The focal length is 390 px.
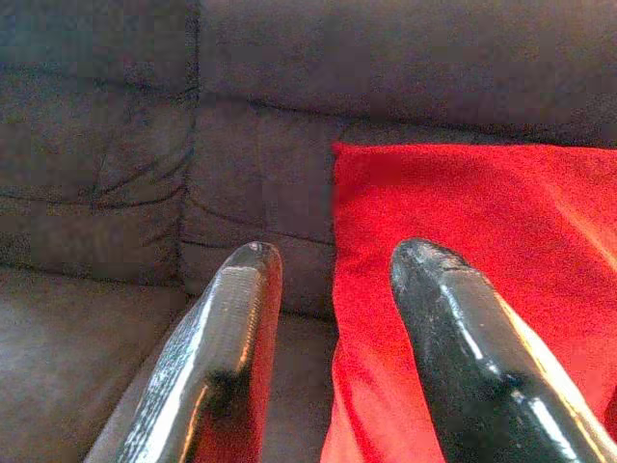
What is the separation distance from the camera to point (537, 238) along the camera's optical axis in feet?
1.42

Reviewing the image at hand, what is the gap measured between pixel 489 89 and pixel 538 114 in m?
0.07

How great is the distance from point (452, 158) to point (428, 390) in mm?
444

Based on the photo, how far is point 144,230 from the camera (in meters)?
0.59

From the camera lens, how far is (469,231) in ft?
1.49

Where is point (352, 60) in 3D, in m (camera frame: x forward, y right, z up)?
(0.494, 0.052, 0.213)

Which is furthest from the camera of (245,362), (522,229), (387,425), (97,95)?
(97,95)

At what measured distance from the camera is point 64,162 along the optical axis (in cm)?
56.3

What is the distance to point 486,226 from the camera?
0.45 m

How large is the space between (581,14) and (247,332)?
0.58m

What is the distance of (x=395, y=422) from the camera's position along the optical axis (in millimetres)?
341

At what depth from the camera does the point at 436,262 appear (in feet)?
0.26

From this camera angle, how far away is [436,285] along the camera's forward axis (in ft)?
0.23

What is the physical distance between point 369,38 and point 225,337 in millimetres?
499

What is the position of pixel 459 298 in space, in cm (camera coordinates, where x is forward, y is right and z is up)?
(6.6, 2.5, -1.2)

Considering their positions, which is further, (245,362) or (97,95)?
(97,95)

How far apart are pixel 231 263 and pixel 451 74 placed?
496 mm

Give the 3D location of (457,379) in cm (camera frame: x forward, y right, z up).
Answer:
(6.3, 2.4, -2.4)

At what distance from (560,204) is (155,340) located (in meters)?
0.54

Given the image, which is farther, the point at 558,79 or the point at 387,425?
the point at 558,79

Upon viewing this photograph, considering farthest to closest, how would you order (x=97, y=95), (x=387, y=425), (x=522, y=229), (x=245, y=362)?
(x=97, y=95)
(x=522, y=229)
(x=387, y=425)
(x=245, y=362)

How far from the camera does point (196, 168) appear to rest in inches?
22.63
